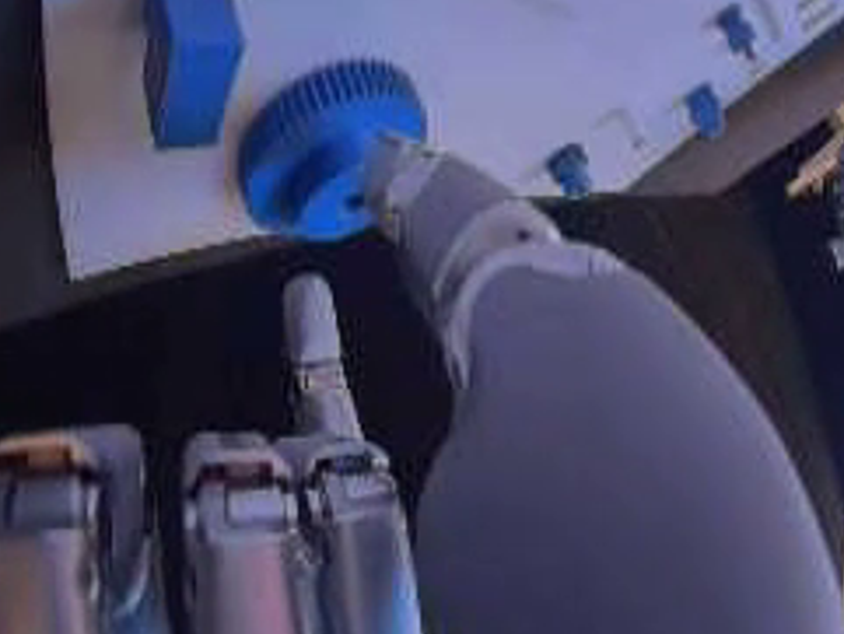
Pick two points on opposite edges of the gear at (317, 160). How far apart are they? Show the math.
Real size ≈ 5.3 cm
Edges: (272, 229), (384, 60)
Size in pixels = √((384 - 272)² + (229 - 60)²) = 203 px
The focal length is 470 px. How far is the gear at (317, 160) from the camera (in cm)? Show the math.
Distance = focal length × real size / size in pixels = 470 × 5.3 / 203 = 12.3 cm
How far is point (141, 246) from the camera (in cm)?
13.7
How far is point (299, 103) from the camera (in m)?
0.111
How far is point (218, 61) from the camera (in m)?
0.065
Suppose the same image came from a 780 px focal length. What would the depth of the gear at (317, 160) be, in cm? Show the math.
Distance = focal length × real size / size in pixels = 780 × 5.3 / 203 = 20.4 cm
